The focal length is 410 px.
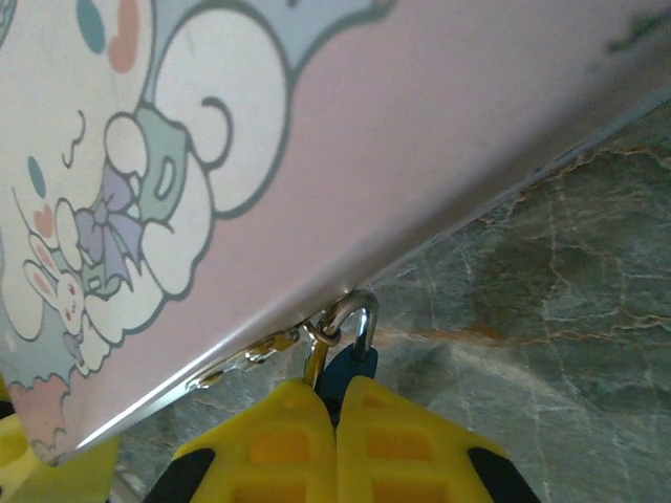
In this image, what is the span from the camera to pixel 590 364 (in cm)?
9.3

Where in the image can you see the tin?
(440,126)

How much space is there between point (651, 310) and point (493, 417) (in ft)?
0.156

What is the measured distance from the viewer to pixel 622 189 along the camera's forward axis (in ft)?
0.275

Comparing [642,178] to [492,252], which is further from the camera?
[492,252]

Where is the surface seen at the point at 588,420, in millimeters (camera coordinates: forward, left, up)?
(95, -58, -41)

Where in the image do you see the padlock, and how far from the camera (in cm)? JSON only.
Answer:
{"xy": [347, 370], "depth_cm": 9.4}

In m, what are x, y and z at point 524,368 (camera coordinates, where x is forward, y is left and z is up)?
(0.102, -0.046, -0.030)

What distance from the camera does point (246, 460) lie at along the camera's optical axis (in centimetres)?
6.2

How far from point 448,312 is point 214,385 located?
0.410 feet

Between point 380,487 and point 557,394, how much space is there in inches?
2.48

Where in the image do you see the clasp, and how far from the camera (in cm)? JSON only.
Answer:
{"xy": [320, 333], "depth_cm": 8.3}

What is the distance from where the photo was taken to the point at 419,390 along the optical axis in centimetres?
12.2

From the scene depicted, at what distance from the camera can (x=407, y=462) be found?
0.060 m

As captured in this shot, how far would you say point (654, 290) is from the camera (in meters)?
0.084

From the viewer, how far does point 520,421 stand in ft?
0.346

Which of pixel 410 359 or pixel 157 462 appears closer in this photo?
pixel 410 359

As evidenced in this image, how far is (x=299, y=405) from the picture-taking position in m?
0.077

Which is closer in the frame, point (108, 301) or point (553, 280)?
point (108, 301)
